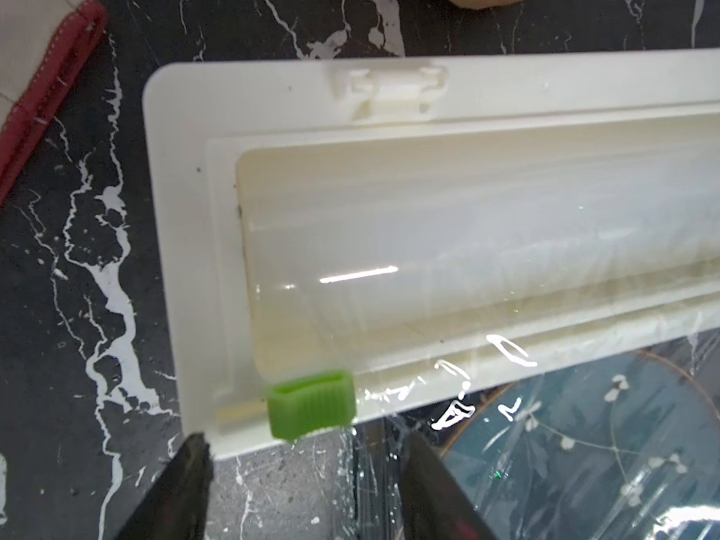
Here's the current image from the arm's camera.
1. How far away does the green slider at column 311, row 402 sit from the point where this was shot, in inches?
3.9 in
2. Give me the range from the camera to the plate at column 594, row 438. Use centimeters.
23.0 cm
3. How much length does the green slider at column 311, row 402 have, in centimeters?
2.2 cm
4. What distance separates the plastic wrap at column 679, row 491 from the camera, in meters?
0.252 m
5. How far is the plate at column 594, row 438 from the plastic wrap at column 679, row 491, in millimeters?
81 mm
